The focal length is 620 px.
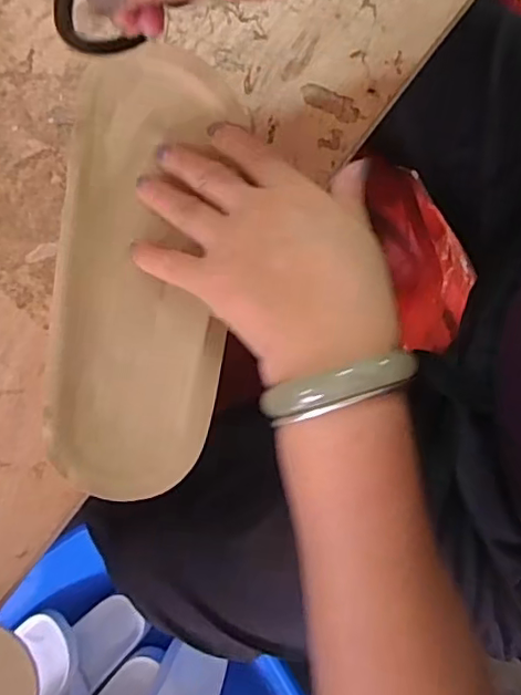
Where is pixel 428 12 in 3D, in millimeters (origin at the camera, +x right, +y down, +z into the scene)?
(106, -211, 385)

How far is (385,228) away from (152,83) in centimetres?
63.8

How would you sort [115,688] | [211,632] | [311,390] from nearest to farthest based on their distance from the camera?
[311,390] → [211,632] → [115,688]

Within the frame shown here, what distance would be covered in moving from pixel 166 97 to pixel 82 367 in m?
0.162

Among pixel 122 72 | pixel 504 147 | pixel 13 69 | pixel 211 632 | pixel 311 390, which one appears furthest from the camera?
pixel 504 147

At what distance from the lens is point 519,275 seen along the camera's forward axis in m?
0.429

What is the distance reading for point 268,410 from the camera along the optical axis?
0.272 meters

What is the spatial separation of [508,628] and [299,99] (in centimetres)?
40.2

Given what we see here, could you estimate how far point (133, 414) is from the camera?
0.322m

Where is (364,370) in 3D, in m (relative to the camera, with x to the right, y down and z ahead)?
(0.043, 0.009, 0.251)

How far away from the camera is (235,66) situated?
0.390 meters

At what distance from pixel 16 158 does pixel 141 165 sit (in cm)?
8.6

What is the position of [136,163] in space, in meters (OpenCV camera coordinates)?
(-0.070, -0.105, 0.360)

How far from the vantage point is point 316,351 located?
0.260m

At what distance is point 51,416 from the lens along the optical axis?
0.320 m

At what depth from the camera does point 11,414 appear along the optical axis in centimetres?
35.8

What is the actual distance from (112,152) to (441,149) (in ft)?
1.251

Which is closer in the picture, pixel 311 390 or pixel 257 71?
pixel 311 390

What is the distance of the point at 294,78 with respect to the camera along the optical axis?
387 millimetres

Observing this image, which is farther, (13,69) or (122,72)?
(13,69)

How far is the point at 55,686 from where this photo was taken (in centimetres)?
76.4

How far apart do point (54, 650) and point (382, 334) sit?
704 millimetres

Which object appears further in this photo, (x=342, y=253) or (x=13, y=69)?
(x=13, y=69)
